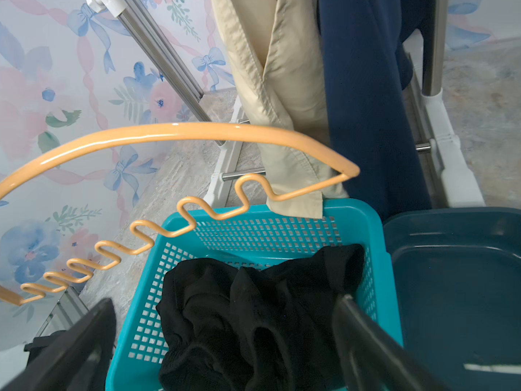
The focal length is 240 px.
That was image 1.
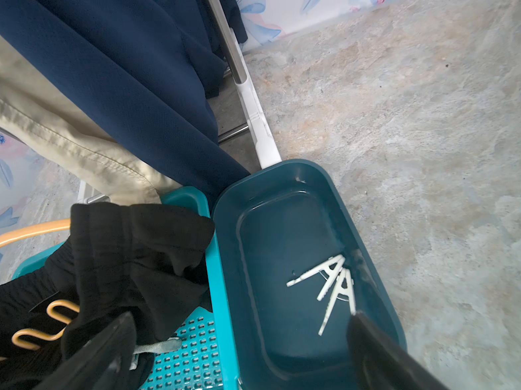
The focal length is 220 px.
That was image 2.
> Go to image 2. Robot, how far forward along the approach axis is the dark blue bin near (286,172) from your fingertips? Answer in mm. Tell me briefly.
About 235 mm, forward only.
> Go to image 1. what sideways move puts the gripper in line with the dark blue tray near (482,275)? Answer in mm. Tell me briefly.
286 mm to the right.
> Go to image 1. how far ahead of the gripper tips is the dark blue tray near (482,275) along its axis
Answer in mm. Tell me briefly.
140 mm or so.
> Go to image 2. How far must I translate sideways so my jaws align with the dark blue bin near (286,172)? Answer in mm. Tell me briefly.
My estimate is 53 mm to the right.
